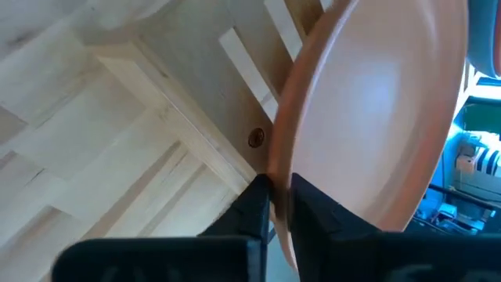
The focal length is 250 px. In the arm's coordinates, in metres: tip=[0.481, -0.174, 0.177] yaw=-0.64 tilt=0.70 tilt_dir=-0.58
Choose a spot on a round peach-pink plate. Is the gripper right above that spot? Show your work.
Round peach-pink plate: pixel (376, 103)
Spot straight below the gripper: (145, 114)
Gap right in the picture ≈ 0.091 m
Gap up in the picture ≈ 0.024 m
Picture right, in the arm's axes = (cos(yaw), sin(yaw)) = (cos(-0.64), sin(-0.64)) = (0.802, -0.597)
Picture up, in the arm's axes = (-sin(yaw), cos(yaw)) = (0.597, 0.802)
Move = gap right * picture right + gap up * picture up = 0.091 * (0.802, -0.597) + 0.024 * (0.597, 0.802) = (0.087, -0.035) m
Target = tip + move = (0.481, -0.174) + (0.087, -0.035) = (0.568, -0.209) m
Length of the move = sqrt(0.087^2 + (-0.035)^2) = 0.094 m
Lined up (within 0.02 m)? 0.094 >= 0.02, so no
